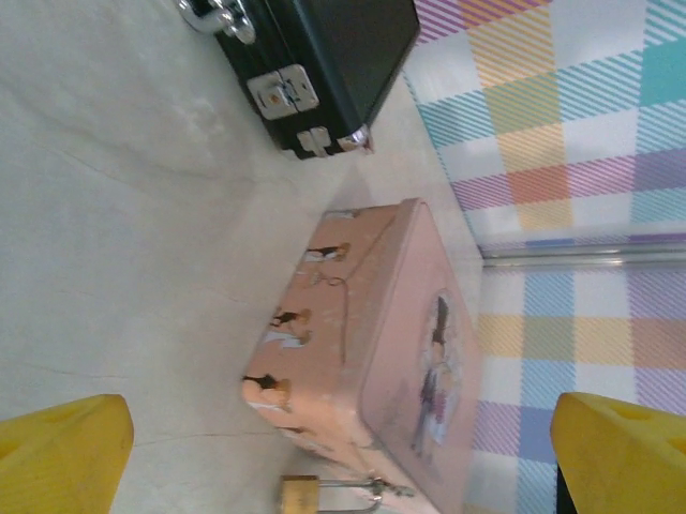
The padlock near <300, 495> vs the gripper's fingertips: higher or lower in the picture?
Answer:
Lower
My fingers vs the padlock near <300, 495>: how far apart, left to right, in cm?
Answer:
Left 2.5 cm
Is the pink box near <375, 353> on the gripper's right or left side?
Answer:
Right
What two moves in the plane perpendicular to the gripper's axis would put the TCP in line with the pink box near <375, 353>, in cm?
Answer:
Right 2.2 cm, down 8.2 cm
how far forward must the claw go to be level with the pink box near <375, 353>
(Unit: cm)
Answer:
Roughly 12.4 cm
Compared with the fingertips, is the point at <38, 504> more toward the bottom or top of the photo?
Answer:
Bottom
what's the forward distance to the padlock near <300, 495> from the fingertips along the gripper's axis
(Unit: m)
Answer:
Roughly 0.117 m
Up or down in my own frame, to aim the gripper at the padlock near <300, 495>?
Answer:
Down
